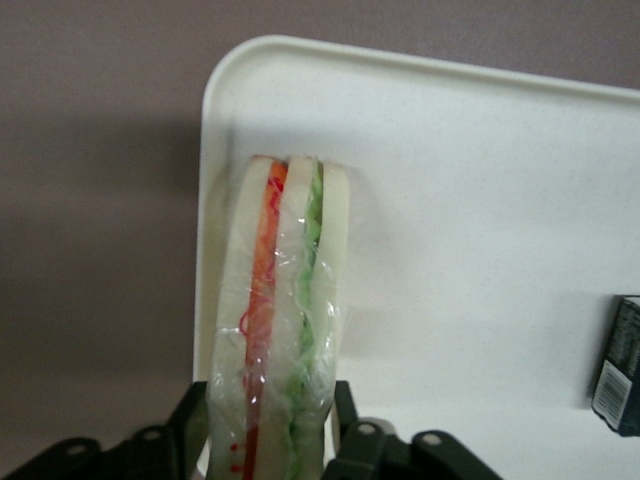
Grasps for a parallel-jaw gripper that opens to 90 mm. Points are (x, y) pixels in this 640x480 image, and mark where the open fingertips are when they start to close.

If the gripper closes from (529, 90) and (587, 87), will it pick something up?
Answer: No

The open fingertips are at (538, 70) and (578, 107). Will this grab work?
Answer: No

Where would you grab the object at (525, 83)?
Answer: [[549, 119], [568, 57]]

